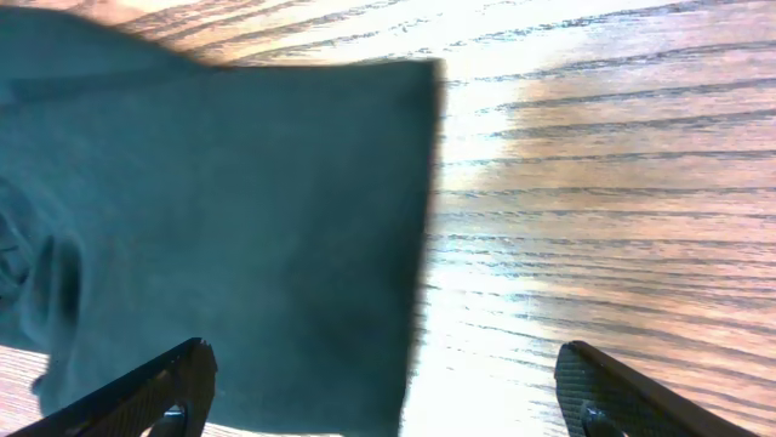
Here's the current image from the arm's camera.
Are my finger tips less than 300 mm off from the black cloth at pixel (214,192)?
yep
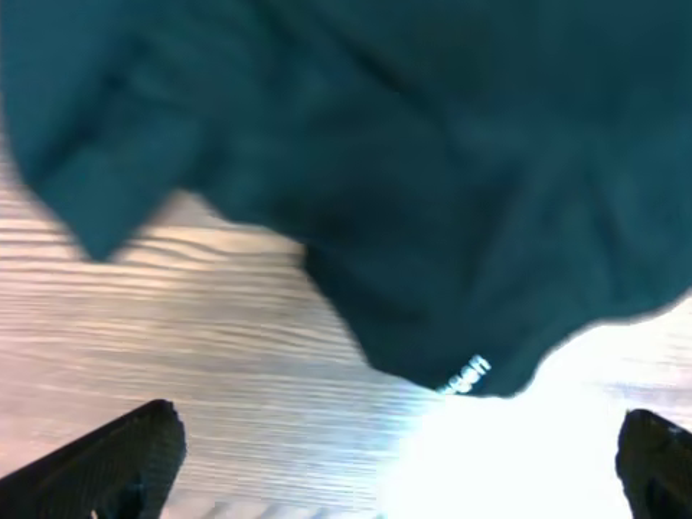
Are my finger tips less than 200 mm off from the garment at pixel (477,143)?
yep
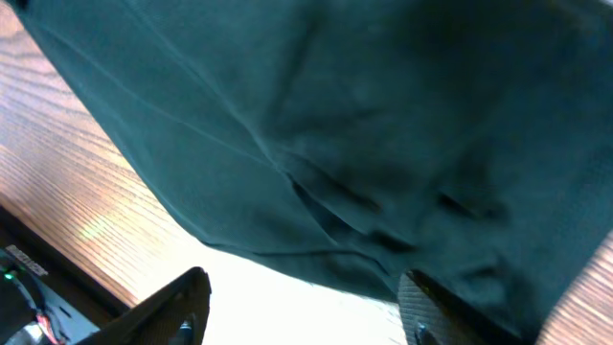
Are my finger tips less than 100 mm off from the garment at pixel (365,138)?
yep
